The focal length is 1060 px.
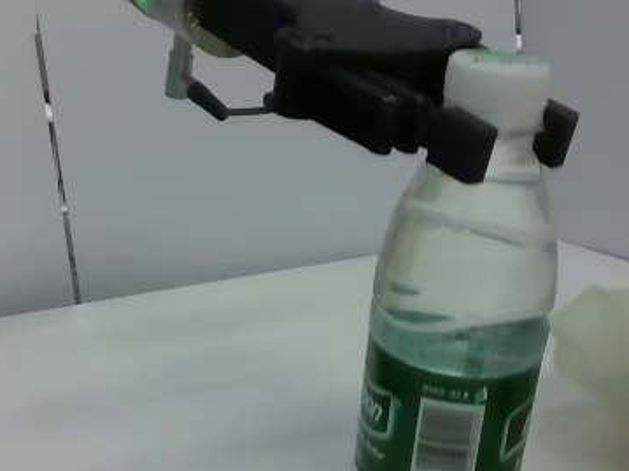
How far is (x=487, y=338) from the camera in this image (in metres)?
0.345

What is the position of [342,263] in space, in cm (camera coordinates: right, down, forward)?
(2.4, 2.4, 92.0)

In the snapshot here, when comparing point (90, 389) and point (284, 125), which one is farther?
point (284, 125)

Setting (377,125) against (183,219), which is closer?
(377,125)

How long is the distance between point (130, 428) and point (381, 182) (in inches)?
16.72

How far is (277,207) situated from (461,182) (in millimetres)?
589

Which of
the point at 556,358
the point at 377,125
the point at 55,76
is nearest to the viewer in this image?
the point at 377,125

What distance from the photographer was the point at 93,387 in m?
0.654

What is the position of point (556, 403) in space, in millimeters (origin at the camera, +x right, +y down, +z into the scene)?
(130, 90, 567)

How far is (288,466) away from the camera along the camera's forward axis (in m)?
0.514

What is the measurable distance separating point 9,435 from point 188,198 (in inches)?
13.67

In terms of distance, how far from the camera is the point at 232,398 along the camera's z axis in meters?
0.614

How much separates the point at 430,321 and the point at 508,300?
0.086ft

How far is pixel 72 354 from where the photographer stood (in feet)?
2.373

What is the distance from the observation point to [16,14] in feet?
2.718

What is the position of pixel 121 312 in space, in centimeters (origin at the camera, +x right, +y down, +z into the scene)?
(-14.9, 6.0, 82.1)

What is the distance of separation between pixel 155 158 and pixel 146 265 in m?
0.091

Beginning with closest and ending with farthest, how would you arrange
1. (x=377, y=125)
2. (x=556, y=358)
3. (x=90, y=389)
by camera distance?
(x=377, y=125) → (x=556, y=358) → (x=90, y=389)

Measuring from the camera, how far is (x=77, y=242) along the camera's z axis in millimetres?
873

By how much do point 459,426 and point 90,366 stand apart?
393mm

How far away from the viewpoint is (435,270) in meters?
0.345

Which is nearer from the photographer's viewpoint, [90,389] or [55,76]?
[90,389]

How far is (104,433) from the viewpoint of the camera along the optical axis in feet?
1.894
